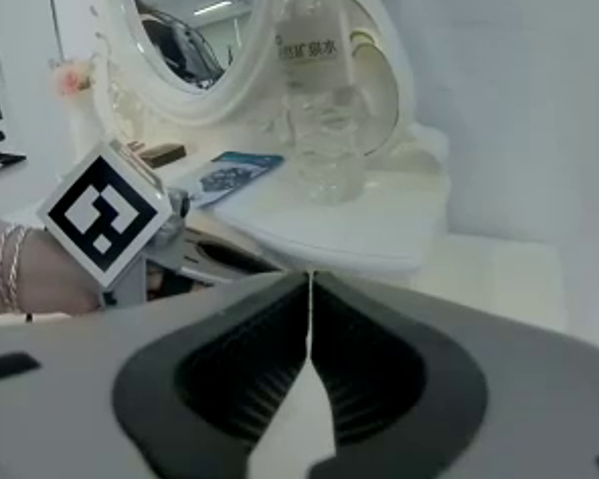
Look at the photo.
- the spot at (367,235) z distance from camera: 24.0 cm
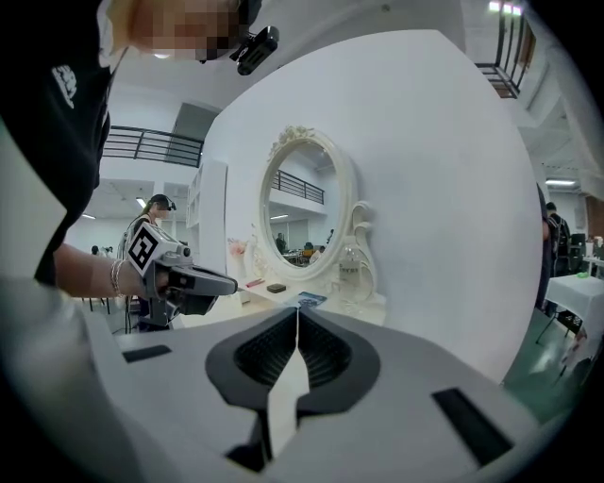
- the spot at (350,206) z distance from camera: 42.4 cm
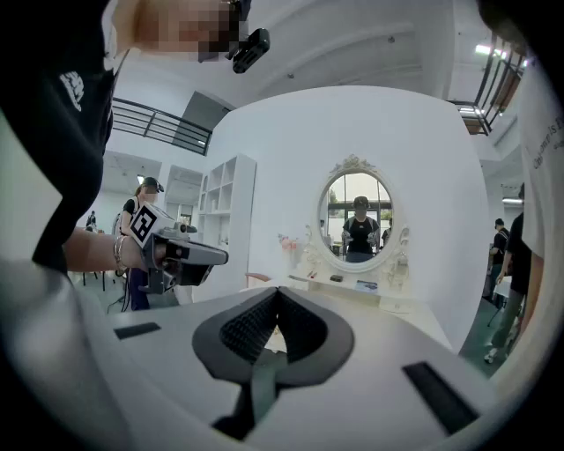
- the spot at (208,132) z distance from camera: 291.3 cm
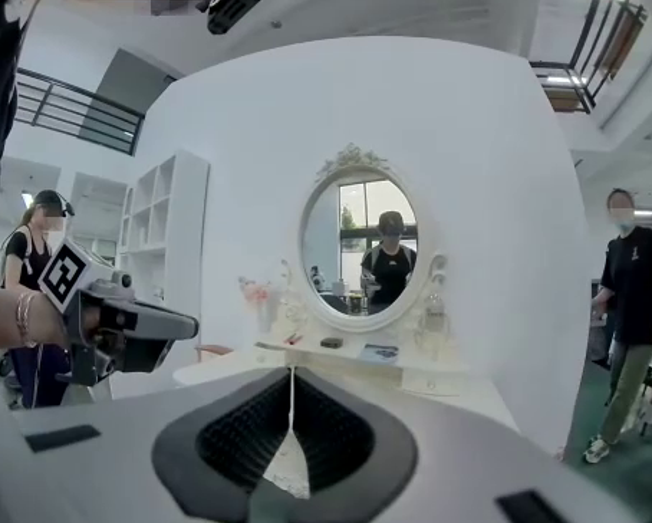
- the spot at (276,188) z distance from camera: 105.0 cm
